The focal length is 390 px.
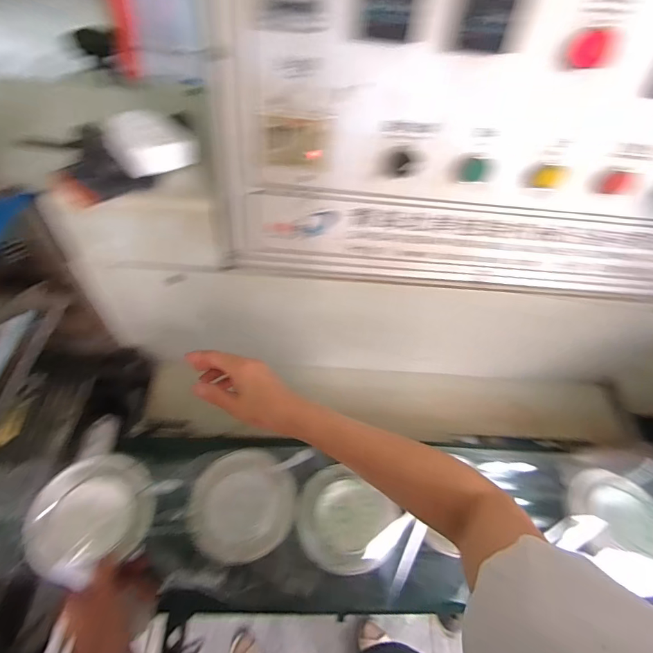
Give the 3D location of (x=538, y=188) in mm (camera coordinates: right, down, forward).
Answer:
(225, -147, 410)

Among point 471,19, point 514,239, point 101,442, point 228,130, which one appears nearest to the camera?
point 471,19

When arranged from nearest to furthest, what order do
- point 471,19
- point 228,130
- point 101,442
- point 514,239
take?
1. point 471,19
2. point 228,130
3. point 514,239
4. point 101,442

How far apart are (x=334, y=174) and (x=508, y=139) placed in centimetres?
17.1

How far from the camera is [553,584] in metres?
0.212

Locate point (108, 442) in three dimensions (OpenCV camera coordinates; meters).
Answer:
(-0.343, 0.181, 0.620)

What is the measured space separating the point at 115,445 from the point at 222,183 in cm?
46.2

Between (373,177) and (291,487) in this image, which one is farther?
(291,487)

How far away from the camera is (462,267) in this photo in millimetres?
492

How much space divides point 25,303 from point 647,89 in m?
0.642

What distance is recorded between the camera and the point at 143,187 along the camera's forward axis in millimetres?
416

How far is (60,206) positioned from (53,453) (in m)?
0.346

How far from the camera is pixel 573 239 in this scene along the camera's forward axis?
1.508 feet

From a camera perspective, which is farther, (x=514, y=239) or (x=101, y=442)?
(x=101, y=442)

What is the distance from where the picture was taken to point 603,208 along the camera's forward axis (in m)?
0.426

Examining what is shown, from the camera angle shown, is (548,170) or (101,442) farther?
(101,442)

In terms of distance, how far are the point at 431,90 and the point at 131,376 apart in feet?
1.855

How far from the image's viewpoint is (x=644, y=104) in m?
0.354

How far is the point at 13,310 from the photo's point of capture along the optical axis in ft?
1.359

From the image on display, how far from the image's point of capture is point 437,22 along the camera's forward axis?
30.4 centimetres

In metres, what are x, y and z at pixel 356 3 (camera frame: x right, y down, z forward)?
(0.023, -0.250, 0.296)

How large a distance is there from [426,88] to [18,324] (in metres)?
0.458

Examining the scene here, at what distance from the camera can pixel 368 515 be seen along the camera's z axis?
0.438 m
